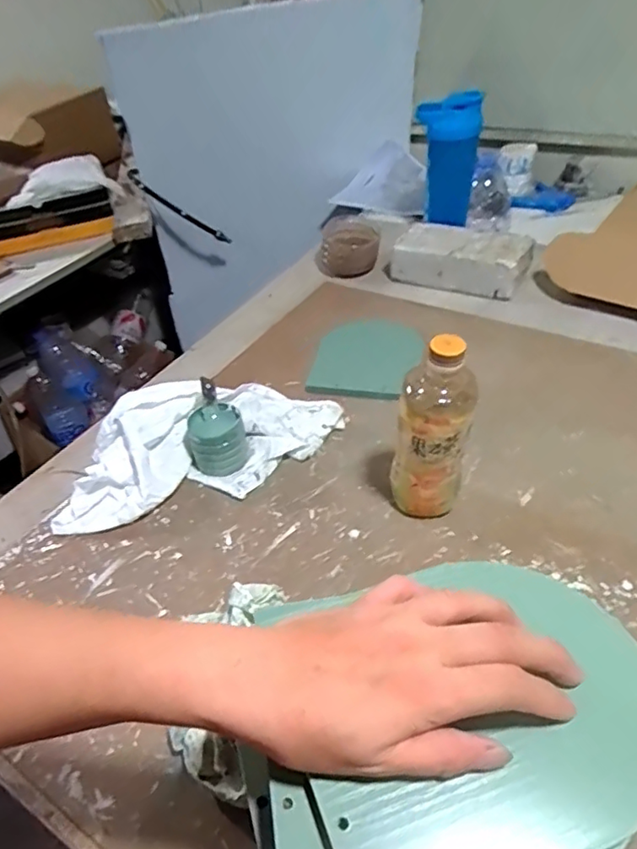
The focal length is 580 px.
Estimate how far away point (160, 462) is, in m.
0.675
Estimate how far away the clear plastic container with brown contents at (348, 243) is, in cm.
102.6
